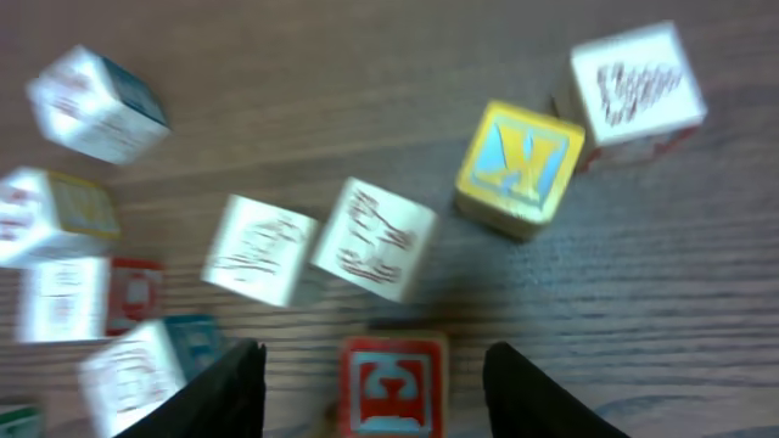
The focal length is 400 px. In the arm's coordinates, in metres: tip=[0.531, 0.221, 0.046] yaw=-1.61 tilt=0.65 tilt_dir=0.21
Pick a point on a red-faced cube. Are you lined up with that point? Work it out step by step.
Red-faced cube: at (392, 388)
Where the gripper would land if lowered straight down: (397, 351)
Error right in the picture ≈ -0.002 m
Error up in the picture ≈ -0.010 m
Picture right, in the arm's axes = (cos(yaw), sin(yaw)) = (cos(-1.61), sin(-1.61)) = (-0.039, -0.999)
Picture up, in the arm's axes = (-sin(yaw), cos(yaw)) = (0.999, -0.039)
Move = error right × picture right + error up × picture up = -0.002 × (-0.039, -0.999) + (-0.010) × (0.999, -0.039) = (-0.010, 0.002) m
Target = tip + move = (0.531, 0.221) + (-0.010, 0.002) = (0.521, 0.223) m
Distance to move = √((-0.010)² + 0.002²) = 0.010 m
Lined up (within 0.02 m)? 0.010 < 0.02, so yes
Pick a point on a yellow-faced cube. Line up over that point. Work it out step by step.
Yellow-faced cube: at (521, 167)
Where the gripper would land if lowered straight down: (397, 351)
Error right in the picture ≈ 0.036 m
Error up in the picture ≈ 0.053 m
Picture right, in the arm's axes = (cos(yaw), sin(yaw)) = (cos(-1.61), sin(-1.61)) = (-0.039, -0.999)
Picture up, in the arm's axes = (-sin(yaw), cos(yaw)) = (0.999, -0.039)
Move = error right × picture right + error up × picture up = 0.036 × (-0.039, -0.999) + 0.053 × (0.999, -0.039) = (0.052, -0.038) m
Target = tip + move = (0.531, 0.221) + (0.052, -0.038) = (0.583, 0.183) m
Distance to move = √(0.052² + (-0.038)²) = 0.064 m
Already lined up (within 0.02 m)? 0.064 ≥ 0.02, so no
